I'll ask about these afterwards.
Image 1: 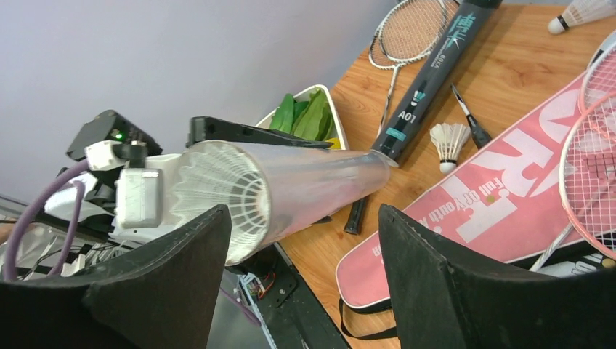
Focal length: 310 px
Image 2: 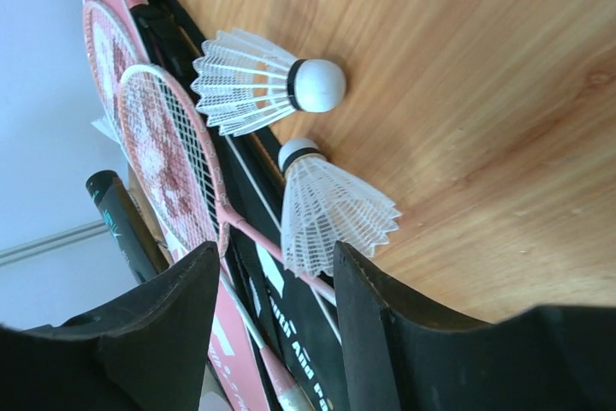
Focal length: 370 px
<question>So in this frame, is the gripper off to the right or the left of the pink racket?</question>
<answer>Right</answer>
